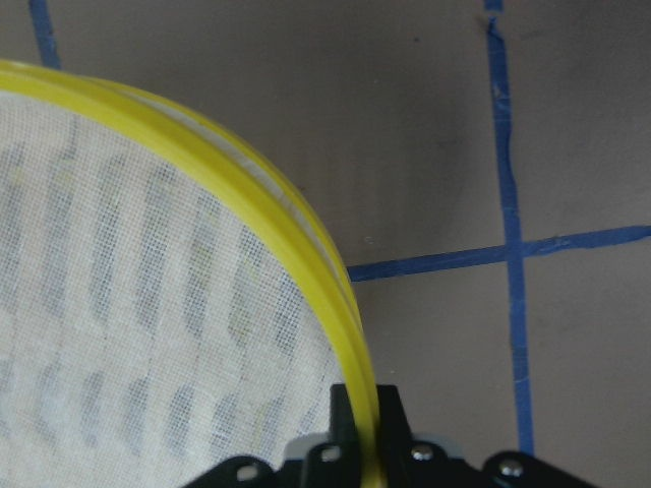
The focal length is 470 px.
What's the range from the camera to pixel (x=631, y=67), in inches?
10.2
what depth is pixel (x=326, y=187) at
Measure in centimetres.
27.3
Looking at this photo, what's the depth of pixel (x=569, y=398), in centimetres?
30.2
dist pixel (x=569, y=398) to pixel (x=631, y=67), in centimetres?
20.2
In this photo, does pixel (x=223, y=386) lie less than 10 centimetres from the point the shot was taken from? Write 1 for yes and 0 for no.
0
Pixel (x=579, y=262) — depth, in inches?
11.2
